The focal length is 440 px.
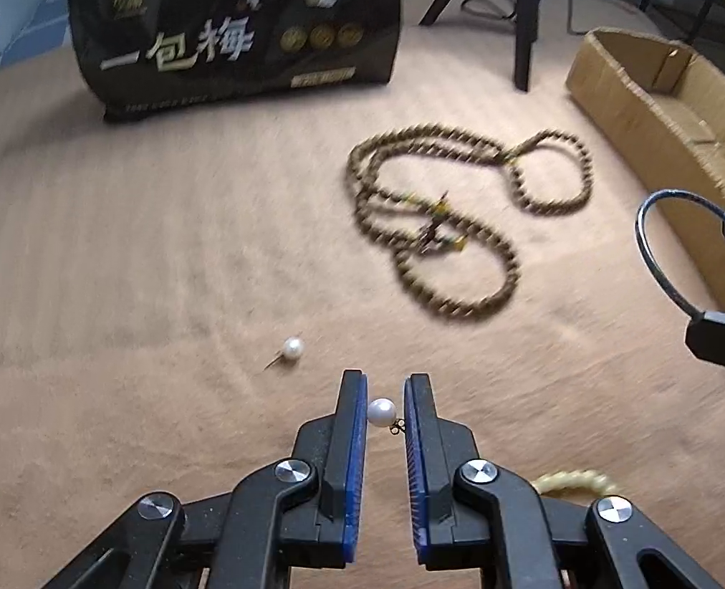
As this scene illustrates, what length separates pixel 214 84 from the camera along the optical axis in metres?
0.279

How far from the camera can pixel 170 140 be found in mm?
271

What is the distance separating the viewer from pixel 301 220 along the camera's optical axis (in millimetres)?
241

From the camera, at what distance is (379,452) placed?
18.1cm

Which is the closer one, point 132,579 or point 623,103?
point 132,579

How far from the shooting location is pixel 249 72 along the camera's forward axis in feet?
0.914

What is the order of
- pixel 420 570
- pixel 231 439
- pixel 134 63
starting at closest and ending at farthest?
pixel 420 570, pixel 231 439, pixel 134 63

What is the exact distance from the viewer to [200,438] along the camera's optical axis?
0.178 meters

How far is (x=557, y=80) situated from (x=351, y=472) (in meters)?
0.394

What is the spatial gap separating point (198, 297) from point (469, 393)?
0.140 m

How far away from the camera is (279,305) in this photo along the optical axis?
8.40 inches

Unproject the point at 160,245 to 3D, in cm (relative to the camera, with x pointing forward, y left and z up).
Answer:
(22.8, 11.3, 2.6)

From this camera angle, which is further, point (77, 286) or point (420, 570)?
point (77, 286)

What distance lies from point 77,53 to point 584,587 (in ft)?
1.193

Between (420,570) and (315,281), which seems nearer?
(420,570)

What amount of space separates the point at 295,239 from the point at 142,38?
184 millimetres

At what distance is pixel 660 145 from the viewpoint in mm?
234

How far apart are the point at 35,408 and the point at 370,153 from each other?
24.7 cm

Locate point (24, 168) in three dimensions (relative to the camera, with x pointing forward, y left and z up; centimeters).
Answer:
(25.5, 26.0, 9.1)

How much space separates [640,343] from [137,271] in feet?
0.917

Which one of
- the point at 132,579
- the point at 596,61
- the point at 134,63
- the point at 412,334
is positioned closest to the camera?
the point at 132,579

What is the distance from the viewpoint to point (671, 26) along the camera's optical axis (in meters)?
1.310

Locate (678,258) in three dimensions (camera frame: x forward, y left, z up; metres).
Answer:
(0.241, -0.211, 0.022)
